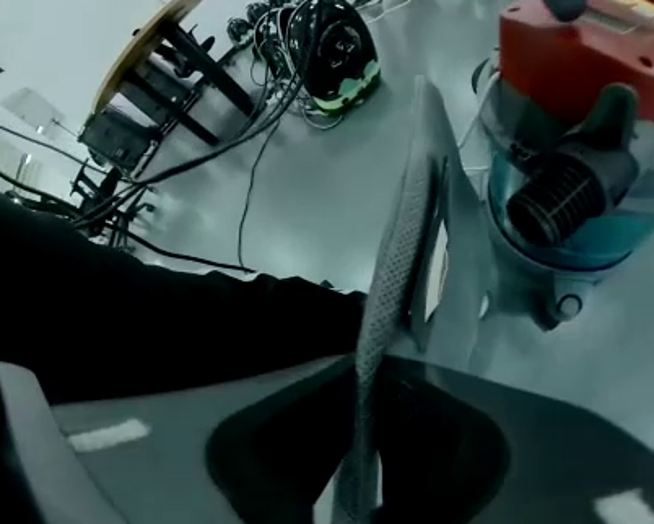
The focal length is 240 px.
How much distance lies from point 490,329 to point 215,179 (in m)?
1.270

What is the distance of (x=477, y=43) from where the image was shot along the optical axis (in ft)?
1.961

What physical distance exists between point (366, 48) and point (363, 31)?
0.055 meters

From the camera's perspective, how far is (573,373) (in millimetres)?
318

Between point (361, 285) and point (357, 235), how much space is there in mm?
136

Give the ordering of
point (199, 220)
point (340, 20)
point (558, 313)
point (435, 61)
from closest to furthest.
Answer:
point (558, 313)
point (340, 20)
point (435, 61)
point (199, 220)

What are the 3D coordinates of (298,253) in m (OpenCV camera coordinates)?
(-0.084, -0.026, 0.727)

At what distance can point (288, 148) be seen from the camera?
911 millimetres

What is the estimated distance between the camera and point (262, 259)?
2.624ft

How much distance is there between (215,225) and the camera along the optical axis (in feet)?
3.340

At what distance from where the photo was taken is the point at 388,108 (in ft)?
2.308

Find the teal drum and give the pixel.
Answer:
(594,254)

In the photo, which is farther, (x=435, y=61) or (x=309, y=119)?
(x=309, y=119)

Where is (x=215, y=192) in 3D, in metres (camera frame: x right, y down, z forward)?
(-0.531, -0.313, 1.111)

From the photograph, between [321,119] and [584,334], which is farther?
[321,119]

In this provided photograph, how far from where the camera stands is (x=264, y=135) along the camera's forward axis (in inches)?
41.30

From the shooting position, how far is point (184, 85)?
2212 mm

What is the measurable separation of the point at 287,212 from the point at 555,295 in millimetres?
749
